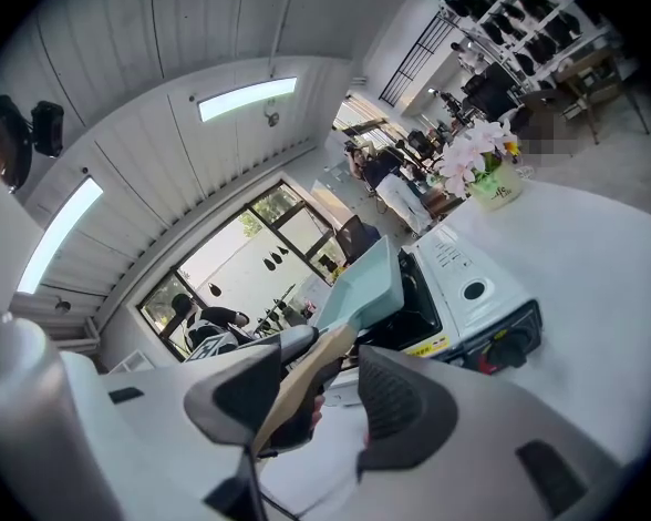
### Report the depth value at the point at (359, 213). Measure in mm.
2786mm

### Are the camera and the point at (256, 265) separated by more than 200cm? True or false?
True

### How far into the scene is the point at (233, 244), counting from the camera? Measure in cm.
271.2cm

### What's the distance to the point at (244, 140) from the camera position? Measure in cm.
204.9cm

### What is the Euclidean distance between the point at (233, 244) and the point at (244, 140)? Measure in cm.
171.7cm

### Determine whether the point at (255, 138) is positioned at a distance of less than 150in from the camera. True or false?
True

